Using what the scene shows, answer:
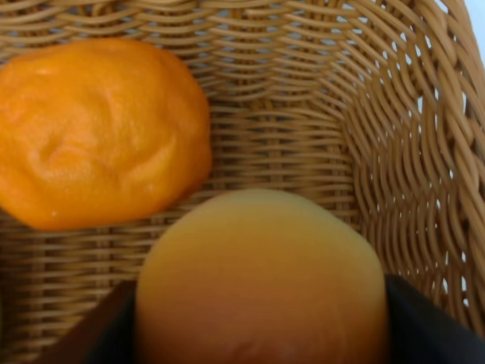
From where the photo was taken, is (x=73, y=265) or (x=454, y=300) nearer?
(x=454, y=300)

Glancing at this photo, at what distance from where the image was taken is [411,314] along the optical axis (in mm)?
99

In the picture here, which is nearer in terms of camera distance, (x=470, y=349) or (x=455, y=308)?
(x=470, y=349)

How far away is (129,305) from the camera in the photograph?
10.7cm

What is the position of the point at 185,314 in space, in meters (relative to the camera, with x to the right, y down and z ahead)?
(-0.011, 0.027, 0.094)

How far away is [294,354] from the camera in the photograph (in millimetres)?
90

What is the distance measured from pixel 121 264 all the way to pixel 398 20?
15.3 cm

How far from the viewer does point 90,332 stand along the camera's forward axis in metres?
0.09

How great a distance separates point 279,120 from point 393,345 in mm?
140

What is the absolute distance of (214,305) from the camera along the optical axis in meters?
0.09

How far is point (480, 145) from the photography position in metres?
0.15

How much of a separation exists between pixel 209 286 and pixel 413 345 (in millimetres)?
45

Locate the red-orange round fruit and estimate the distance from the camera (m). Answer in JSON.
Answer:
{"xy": [261, 274], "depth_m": 0.096}

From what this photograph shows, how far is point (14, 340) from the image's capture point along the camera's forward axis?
204 millimetres

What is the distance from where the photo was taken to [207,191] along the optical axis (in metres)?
0.22

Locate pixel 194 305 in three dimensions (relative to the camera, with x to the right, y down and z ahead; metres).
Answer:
(-0.010, 0.025, 0.095)

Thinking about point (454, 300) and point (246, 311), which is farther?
point (454, 300)

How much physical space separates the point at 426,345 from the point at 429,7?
0.396 feet
